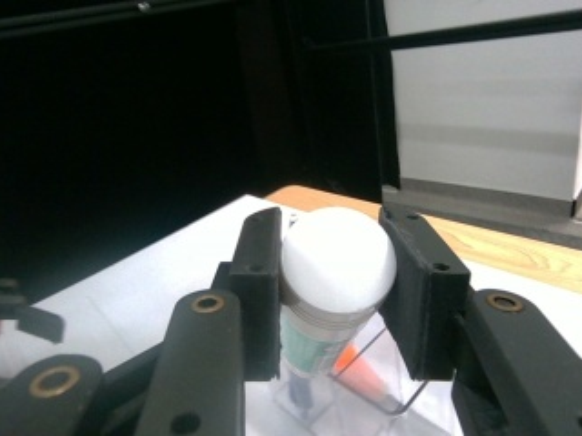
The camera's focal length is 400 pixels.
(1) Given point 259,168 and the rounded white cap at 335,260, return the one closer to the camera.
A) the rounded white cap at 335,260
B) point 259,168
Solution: A
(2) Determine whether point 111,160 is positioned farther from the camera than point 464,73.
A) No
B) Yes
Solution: A
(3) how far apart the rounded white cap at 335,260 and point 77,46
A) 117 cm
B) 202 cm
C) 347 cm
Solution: A
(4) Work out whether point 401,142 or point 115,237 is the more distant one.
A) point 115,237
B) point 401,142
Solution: B
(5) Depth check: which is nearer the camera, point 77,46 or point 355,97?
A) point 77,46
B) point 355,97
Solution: A
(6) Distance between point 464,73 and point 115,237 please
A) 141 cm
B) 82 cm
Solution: A
